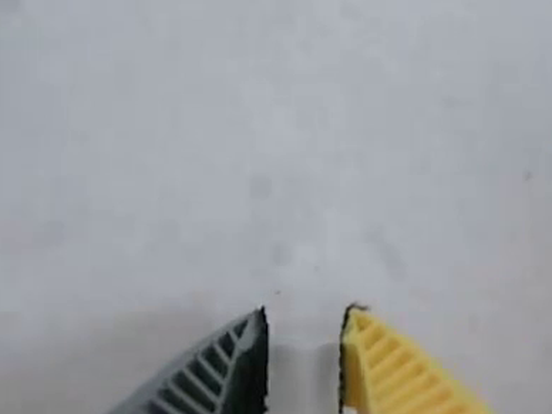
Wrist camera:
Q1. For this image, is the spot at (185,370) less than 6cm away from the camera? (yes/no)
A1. no

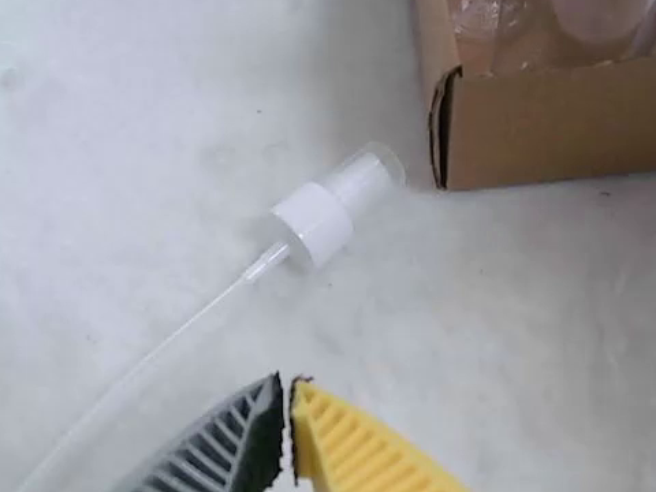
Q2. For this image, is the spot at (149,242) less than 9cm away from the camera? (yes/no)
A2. no

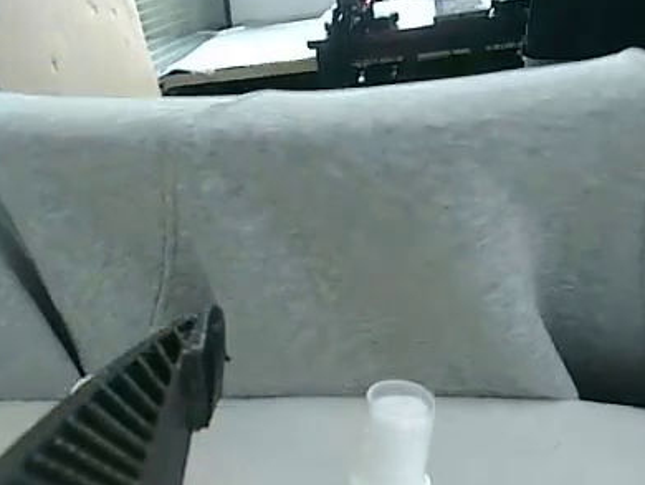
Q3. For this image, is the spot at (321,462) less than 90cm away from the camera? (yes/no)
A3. yes

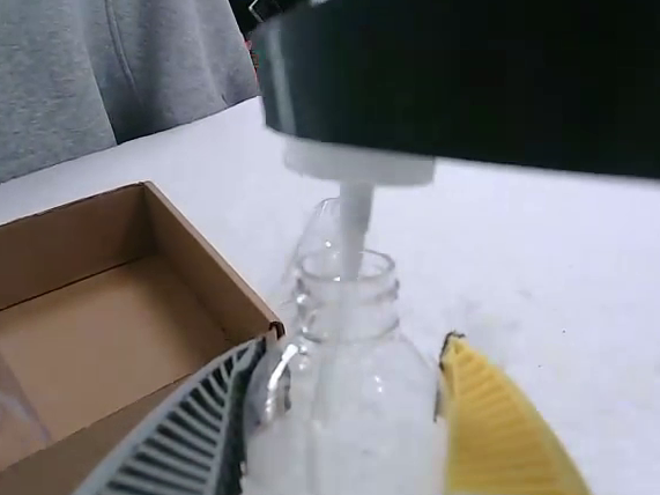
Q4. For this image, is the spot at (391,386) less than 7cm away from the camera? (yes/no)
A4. no

